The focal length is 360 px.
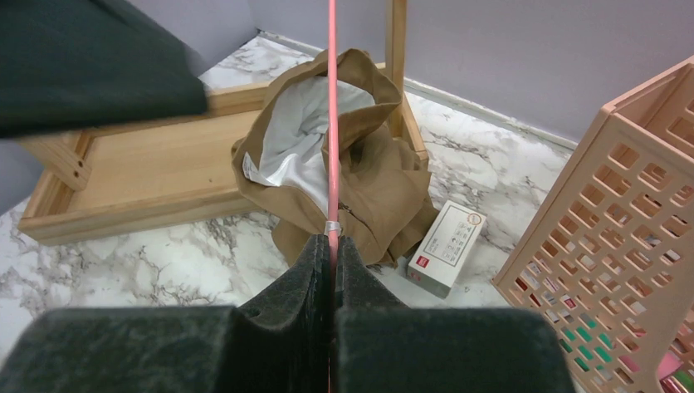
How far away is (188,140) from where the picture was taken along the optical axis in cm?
62.4

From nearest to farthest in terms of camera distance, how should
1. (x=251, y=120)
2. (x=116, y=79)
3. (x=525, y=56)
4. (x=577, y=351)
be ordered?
(x=116, y=79), (x=577, y=351), (x=525, y=56), (x=251, y=120)

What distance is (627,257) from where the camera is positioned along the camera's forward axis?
0.253 meters

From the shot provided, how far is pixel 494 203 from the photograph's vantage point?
1.667 ft

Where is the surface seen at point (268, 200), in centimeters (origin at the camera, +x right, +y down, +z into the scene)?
(-6.5, 0.3, 29.7)

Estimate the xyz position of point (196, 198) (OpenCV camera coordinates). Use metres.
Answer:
(-0.205, 0.003, 0.488)

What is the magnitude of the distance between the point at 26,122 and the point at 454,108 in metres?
0.632

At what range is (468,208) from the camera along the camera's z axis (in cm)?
46.4

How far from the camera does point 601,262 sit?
27.5 cm

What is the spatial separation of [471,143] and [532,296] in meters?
0.273

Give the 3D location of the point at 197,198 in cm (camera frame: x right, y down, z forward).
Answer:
(-20.3, 0.2, 48.9)

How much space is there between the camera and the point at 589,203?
26.0cm

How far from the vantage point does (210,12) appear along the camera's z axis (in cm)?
75.2

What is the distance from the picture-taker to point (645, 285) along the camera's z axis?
26.2 centimetres

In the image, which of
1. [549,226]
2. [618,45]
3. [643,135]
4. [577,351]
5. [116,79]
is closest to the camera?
[116,79]

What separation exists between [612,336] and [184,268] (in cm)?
48.2

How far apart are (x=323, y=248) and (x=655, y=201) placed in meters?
0.225

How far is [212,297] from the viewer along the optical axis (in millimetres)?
457

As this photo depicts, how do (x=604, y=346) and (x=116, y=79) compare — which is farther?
(x=604, y=346)

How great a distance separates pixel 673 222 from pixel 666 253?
0.96 inches

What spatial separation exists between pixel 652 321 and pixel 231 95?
0.626m

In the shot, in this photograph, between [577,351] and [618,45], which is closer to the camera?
[577,351]

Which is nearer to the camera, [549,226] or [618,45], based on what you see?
[549,226]
